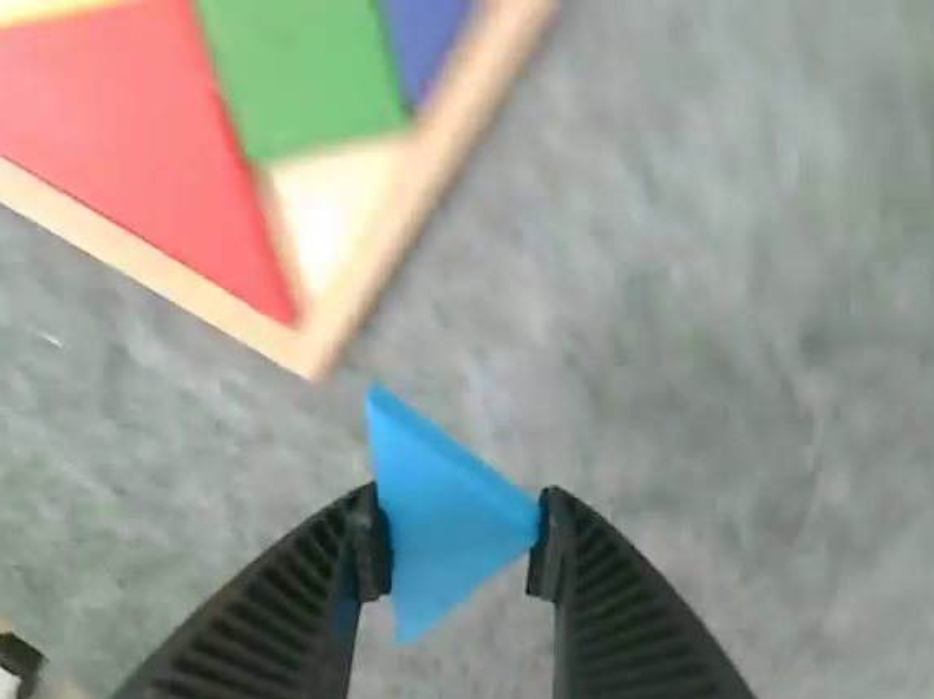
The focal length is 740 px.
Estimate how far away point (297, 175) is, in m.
0.175
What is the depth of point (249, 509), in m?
0.212
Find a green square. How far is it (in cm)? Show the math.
Position in the image: (302, 74)
Opposite edges: (220, 84), (386, 43)
Apparent span = √((386 − 220)² + (84 − 43)²) = 171 px
Real span ≈ 3.8 cm
Distance = focal length × real span ÷ apparent span = 740 × 3.8 ÷ 171 = 16.4 cm
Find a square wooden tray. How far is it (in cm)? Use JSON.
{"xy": [405, 211], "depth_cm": 17.8}
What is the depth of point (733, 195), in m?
0.189
